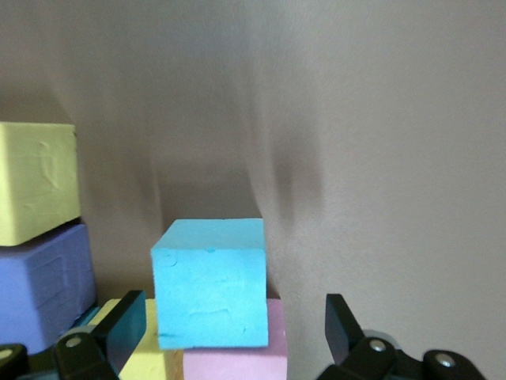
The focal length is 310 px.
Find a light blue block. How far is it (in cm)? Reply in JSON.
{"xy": [209, 265], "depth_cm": 15.5}
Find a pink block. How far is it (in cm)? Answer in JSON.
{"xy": [218, 363], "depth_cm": 16.8}
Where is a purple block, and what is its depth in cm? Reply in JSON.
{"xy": [46, 272], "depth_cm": 17.6}
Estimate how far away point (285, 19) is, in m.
0.189
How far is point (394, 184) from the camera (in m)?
0.208
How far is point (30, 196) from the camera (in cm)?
16.7
